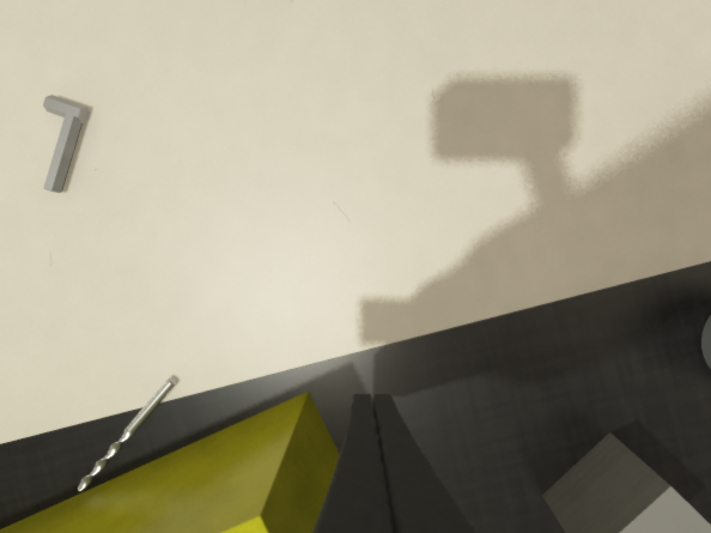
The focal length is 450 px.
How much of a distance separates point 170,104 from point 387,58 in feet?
0.300

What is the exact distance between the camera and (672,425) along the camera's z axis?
0.188m

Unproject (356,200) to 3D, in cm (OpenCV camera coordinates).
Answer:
(0.0, -2.7, 18.5)

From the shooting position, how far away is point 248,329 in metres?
0.192

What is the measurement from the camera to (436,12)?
17.6cm

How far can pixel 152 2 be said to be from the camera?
180mm

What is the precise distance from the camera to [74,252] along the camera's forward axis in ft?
0.629

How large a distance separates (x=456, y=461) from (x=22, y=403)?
18.9 centimetres

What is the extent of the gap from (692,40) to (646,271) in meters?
0.091

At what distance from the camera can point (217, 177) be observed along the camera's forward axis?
0.611 ft

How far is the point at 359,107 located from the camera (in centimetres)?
18.1

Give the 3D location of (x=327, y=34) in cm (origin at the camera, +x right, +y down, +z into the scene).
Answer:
(-1.1, -9.4, 17.9)

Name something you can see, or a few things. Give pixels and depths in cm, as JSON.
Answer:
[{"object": "block", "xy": [633, 515], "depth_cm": 15.4}, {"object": "hex key", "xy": [65, 139], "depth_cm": 18.1}]

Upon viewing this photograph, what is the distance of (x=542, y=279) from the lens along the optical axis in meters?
0.185

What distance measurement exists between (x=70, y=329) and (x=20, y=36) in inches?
4.95
